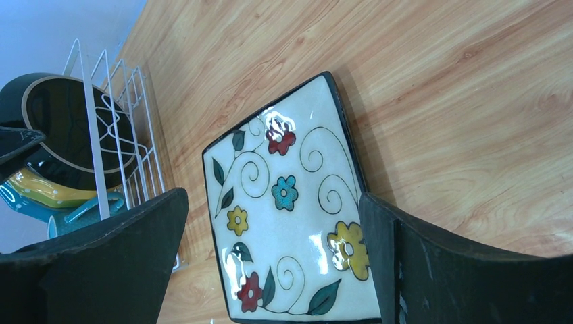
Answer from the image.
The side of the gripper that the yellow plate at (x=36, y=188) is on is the left.
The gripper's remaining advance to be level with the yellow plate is 6.0 inches.
